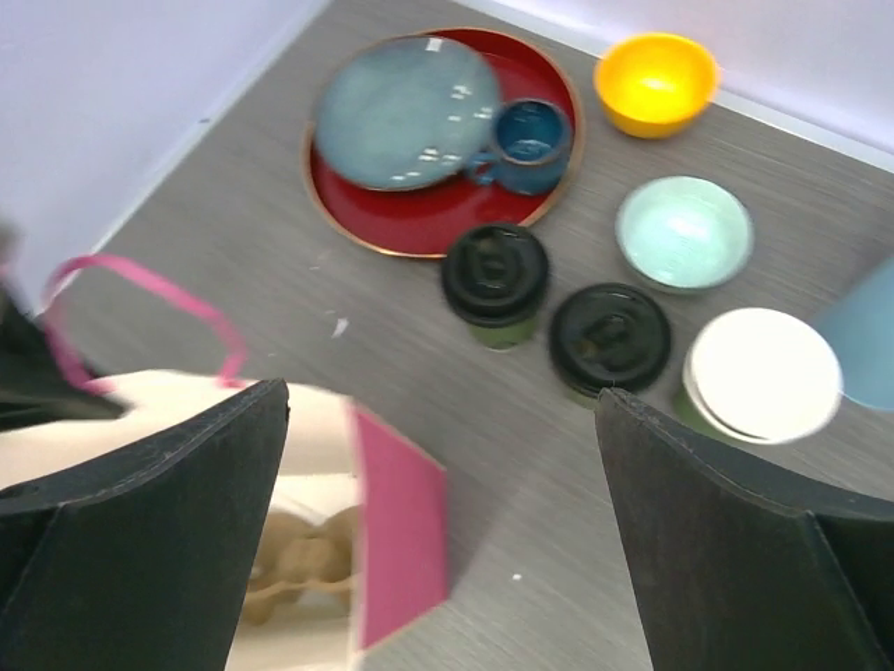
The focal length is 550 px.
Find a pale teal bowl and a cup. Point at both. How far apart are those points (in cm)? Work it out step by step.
Pale teal bowl: at (685, 234), depth ~ 50.5 cm
Cup: at (528, 122), depth ~ 55.4 cm
Offset in the image plane ~ 18.4 cm
Depth offset = 55.4 - 50.5 = 4.9 cm
Total distance = sqrt(offset in the image plane**2 + depth offset**2) = sqrt(18.4**2 + 4.9**2) = 19.0 cm
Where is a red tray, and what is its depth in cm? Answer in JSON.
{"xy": [416, 224], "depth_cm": 57.7}
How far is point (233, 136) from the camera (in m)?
0.663
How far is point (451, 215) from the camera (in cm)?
57.4
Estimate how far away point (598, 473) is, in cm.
46.8
